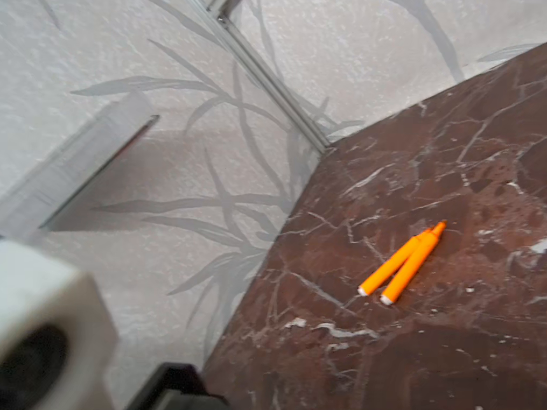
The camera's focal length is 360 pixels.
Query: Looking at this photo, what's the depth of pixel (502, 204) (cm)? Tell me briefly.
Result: The estimated depth of pixel (502, 204) from the camera is 39 cm.
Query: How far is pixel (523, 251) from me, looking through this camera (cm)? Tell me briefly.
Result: In this image, the depth of pixel (523, 251) is roughly 33 cm.
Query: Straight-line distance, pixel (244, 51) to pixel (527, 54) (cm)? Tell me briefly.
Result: A straight line from pixel (244, 51) to pixel (527, 54) would be 59 cm long.
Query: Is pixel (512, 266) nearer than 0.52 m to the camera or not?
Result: yes
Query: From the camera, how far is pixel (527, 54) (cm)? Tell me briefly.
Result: Pixel (527, 54) sits 54 cm from the camera.
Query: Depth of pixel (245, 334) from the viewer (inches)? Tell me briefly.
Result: The distance between the lens and pixel (245, 334) is 25 in.
